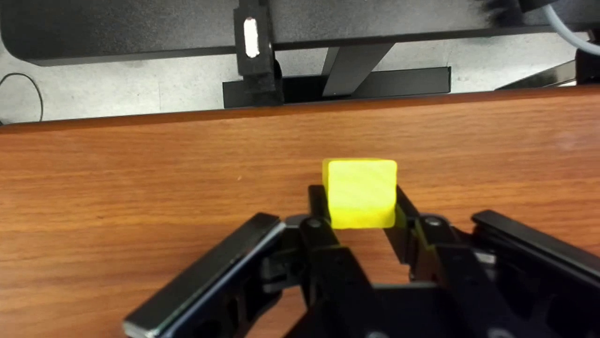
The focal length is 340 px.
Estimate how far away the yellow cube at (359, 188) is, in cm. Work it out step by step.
Actual size ≈ 3.2 cm
Opposite edges: (359, 158), (359, 228)
Size in pixels = 228 − 158 = 70 px
Depth = focal length × actual size / size in pixels = 340 × 3.2 / 70 = 15.5 cm
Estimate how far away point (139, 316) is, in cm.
8.3
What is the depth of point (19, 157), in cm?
21.3
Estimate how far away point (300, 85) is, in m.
0.892
